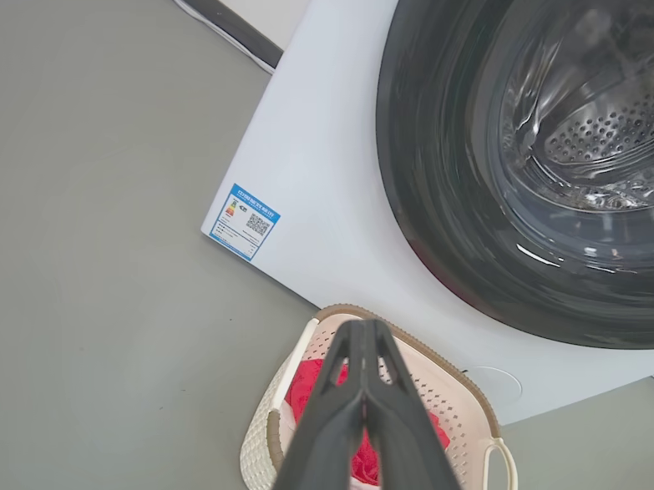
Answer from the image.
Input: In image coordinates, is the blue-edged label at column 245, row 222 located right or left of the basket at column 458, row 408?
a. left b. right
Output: a
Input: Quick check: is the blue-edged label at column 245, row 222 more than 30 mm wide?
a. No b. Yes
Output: b
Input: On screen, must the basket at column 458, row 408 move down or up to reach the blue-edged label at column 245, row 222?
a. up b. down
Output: a
